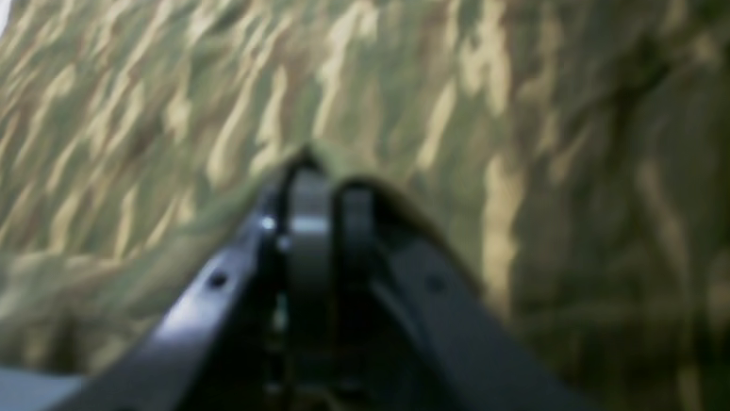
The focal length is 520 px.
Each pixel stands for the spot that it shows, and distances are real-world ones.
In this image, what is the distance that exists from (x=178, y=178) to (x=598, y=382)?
0.277 m

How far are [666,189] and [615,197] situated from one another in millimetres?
19

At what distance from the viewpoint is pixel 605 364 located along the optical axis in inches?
7.94

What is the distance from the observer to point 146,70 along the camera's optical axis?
16.95 inches

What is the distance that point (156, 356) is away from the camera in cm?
6.7

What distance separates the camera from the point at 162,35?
1.459ft

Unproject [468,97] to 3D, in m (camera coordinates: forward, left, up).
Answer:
(0.288, -0.055, 0.058)

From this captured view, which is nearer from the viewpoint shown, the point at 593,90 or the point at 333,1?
the point at 593,90

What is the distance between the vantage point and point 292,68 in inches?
14.08

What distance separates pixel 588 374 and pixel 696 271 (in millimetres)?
58

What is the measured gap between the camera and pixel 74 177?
1.304 feet

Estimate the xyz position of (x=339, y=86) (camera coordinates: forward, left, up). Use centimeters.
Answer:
(33.2, 1.7, 7.5)

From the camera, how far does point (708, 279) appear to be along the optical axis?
0.205m

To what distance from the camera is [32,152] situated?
44.0 centimetres

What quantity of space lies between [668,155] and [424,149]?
4.32 inches

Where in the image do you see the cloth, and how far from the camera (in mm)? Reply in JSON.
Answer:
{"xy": [379, 68], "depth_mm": 324}

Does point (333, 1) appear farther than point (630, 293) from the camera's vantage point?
Yes

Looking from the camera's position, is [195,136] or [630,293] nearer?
[630,293]
